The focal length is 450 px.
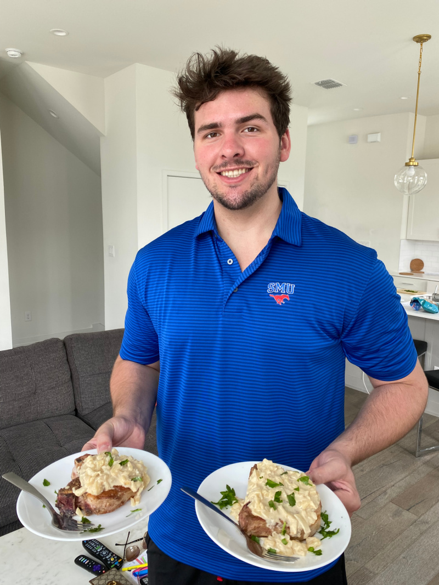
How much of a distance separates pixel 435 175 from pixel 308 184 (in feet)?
6.42

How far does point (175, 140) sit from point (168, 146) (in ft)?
0.34

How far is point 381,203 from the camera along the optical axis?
20.6ft

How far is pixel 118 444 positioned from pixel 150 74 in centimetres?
407

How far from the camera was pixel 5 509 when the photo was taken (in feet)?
7.17

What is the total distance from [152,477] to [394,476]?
8.41 feet

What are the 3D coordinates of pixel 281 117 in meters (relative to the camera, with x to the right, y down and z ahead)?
(0.17, -0.47, 1.22)

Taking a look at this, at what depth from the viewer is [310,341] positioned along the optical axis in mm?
1030

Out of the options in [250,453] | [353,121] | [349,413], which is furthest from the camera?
[353,121]

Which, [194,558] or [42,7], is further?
[42,7]

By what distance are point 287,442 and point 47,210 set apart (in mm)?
5787

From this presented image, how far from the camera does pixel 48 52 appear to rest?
3.92 metres

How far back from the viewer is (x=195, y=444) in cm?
111

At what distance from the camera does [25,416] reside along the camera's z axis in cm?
282

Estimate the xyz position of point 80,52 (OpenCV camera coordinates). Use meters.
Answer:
(-1.20, -2.08, 3.91)

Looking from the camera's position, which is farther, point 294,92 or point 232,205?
point 294,92

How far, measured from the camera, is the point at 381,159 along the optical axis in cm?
621

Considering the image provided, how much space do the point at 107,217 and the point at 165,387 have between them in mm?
4179

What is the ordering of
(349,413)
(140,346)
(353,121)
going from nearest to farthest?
1. (140,346)
2. (349,413)
3. (353,121)

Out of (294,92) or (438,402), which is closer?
(438,402)

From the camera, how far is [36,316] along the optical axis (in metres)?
6.18

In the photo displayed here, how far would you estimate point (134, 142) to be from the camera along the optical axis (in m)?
4.34

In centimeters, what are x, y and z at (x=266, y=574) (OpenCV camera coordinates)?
(11, 65, 104)
